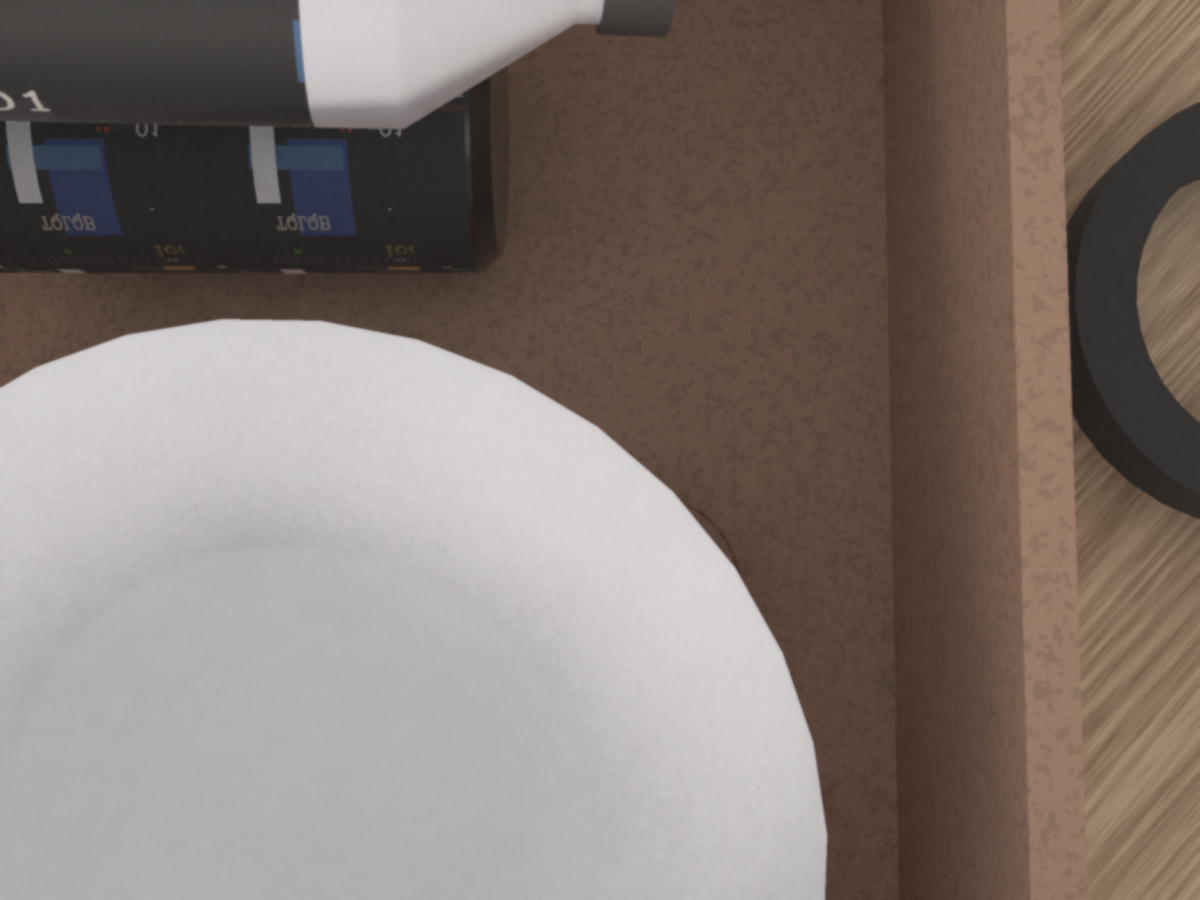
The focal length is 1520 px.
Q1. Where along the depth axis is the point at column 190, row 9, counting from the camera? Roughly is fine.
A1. 25 centimeters

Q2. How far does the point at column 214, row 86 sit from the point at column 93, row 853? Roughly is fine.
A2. 14 centimeters

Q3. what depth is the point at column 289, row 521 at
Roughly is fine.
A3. 27 centimeters

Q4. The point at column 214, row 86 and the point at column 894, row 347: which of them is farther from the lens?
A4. the point at column 894, row 347

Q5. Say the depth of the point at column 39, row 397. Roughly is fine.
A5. 26 centimeters

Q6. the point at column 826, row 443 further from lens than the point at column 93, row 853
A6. yes

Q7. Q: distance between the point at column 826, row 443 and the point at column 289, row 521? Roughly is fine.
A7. 15 centimeters

